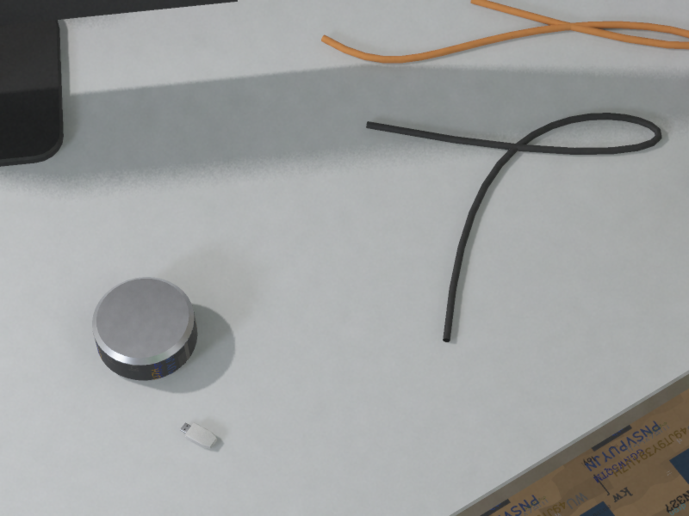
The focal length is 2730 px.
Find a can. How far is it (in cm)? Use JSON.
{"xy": [145, 328], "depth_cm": 225.2}
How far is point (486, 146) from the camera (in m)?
2.37
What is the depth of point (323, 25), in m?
2.45
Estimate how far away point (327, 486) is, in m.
2.20
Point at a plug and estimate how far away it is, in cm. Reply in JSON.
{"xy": [199, 435], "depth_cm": 222.7}
